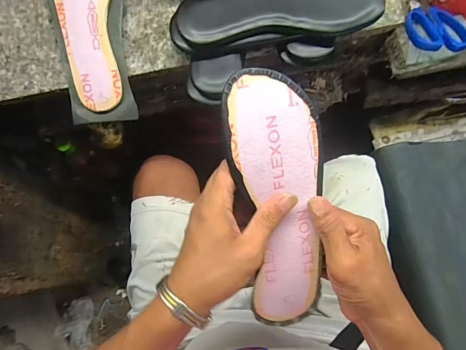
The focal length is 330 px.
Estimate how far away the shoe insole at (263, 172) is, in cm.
32.2
